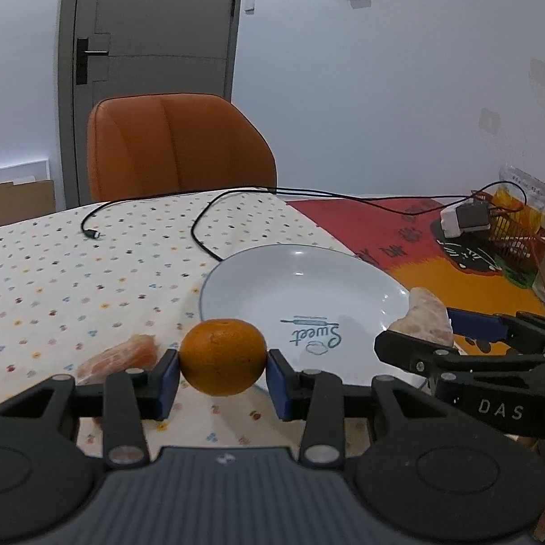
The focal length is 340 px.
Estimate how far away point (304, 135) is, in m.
1.220
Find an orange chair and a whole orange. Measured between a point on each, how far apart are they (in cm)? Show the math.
Orange chair: pixel (179, 148), depth ≈ 69.2 cm
Whole orange: pixel (223, 357), depth ≈ 14.0 cm
Difference across the image ≈ 33.3 cm
Depth difference = 69.2 - 14.0 = 55.2 cm
Total distance = sqrt(difference across the image^2 + depth difference^2) = sqrt(33.3^2 + 55.2^2) = 64.5 cm
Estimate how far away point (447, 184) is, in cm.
72.9
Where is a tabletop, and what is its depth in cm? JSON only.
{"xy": [3, 292], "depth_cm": 30.4}
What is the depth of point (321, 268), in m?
0.346
